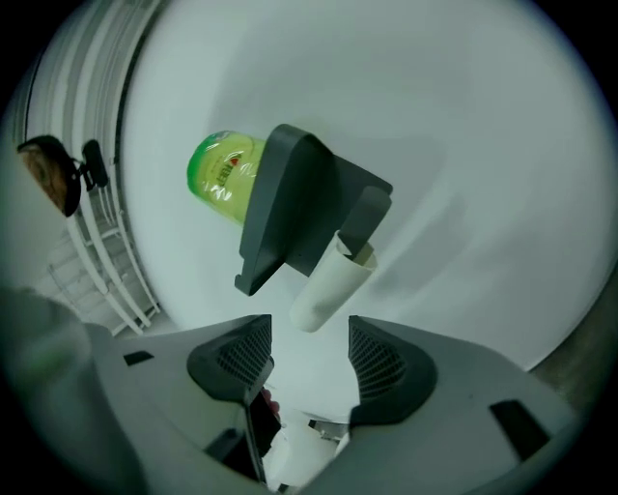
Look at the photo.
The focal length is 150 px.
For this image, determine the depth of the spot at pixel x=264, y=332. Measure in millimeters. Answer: About 82 mm.
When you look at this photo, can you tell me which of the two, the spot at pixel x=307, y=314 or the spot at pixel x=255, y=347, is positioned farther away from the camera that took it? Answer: The spot at pixel x=307, y=314.
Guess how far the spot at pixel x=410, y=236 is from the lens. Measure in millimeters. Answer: About 154 mm.
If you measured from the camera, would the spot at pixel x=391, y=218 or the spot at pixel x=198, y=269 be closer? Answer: The spot at pixel x=391, y=218.
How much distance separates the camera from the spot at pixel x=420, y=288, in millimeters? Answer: About 171 mm.
